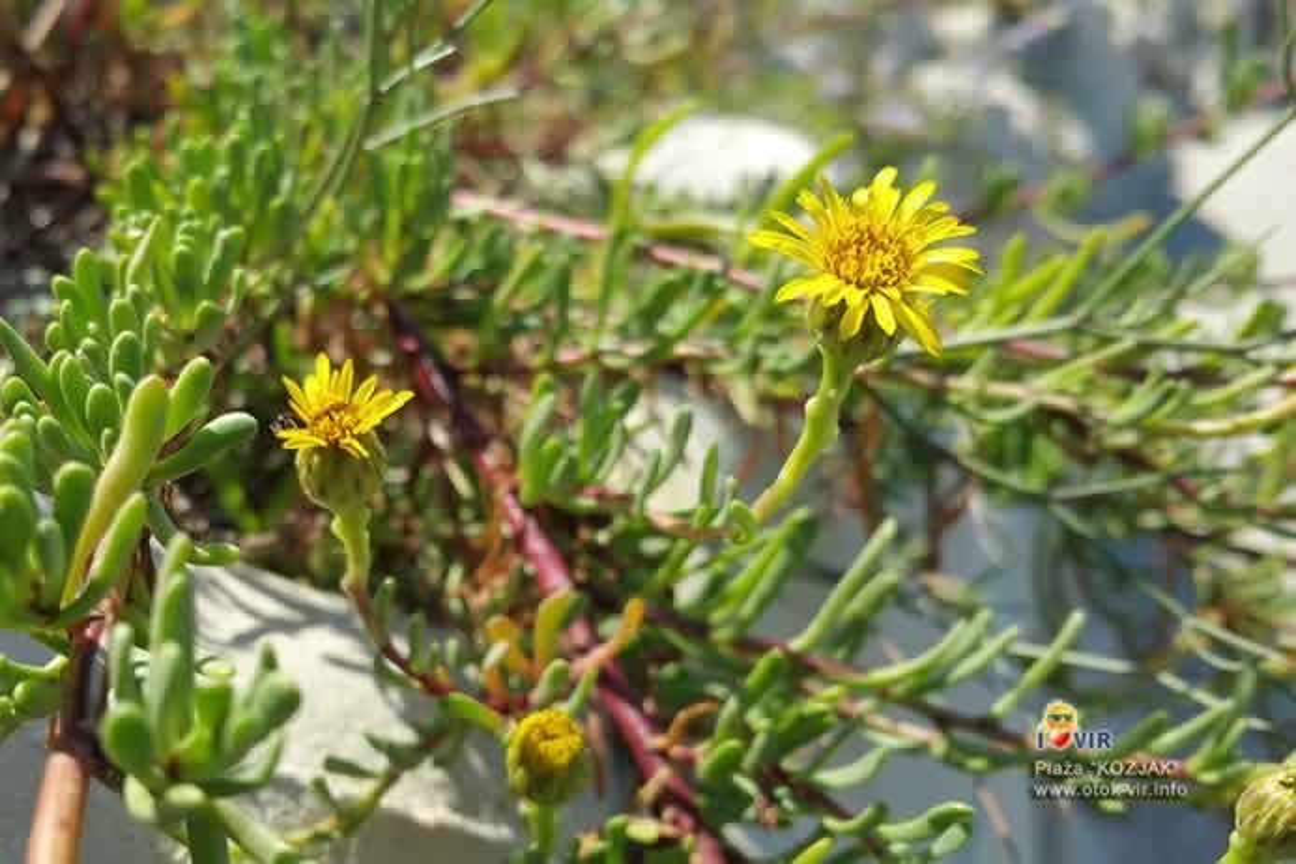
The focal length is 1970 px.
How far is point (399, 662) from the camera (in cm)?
24.1
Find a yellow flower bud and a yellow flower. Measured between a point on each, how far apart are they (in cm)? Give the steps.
Yellow flower bud: pixel (547, 758), depth ≈ 22.2 cm
Yellow flower: pixel (874, 257), depth ≈ 22.1 cm
Offset across the image ≈ 6.7 cm
Depth offset = 22.2 − 22.1 = 0.1 cm
Distance = √(offset across the image² + depth offset²) = √(6.7² + 0.1²) = 6.7 cm
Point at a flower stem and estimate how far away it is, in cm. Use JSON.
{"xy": [810, 431], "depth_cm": 22.3}
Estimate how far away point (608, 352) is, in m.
0.308
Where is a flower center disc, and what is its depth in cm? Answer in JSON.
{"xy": [868, 257], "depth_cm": 22.1}
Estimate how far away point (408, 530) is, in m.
0.308
